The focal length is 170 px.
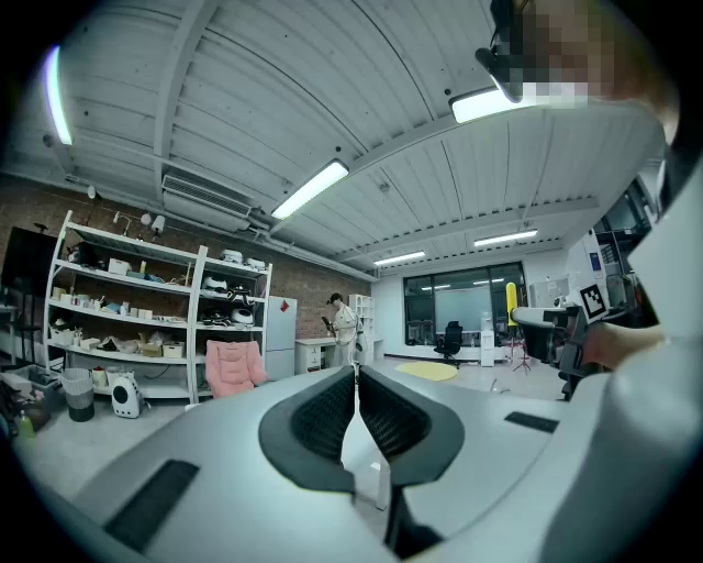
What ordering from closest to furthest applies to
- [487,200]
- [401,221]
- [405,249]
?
[487,200] < [401,221] < [405,249]

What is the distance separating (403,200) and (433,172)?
640 millimetres

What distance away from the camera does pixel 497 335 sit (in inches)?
136.04

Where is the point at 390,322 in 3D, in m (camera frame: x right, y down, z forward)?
(1.202, 1.300, 5.269)

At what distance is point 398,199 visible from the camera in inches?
89.36

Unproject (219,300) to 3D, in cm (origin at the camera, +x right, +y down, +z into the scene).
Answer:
(-215.7, 28.6, 223.7)

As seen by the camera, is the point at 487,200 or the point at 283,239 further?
the point at 283,239

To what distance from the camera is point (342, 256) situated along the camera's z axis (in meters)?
4.292

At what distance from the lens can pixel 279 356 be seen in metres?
2.384

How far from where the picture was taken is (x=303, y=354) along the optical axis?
9.573 feet

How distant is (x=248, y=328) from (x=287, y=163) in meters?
2.175

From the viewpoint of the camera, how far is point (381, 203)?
94.14 inches

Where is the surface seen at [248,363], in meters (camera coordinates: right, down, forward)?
(-1.271, 0.978, 1.708)

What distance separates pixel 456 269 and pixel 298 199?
4.613 metres

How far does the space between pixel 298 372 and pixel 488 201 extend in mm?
4463

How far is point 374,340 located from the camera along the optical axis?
15.121 feet

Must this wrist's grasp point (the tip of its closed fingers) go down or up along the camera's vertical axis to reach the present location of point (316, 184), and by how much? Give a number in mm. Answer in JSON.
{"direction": "up", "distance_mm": 1068}

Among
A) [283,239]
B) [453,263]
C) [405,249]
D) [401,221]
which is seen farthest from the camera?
[453,263]

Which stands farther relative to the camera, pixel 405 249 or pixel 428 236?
pixel 405 249

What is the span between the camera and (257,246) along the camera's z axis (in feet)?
9.603

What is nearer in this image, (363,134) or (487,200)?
(363,134)

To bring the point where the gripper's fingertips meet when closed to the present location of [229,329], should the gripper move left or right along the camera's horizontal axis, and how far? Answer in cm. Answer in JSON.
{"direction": "left", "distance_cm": 163.7}

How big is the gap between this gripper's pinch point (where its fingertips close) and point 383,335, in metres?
5.535

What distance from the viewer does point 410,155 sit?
1.525 metres

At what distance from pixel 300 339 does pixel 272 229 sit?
229.6cm

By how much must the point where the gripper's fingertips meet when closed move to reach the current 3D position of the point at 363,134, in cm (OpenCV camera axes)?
(8.5, -152.0, 121.1)

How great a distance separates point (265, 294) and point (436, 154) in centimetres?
290.3
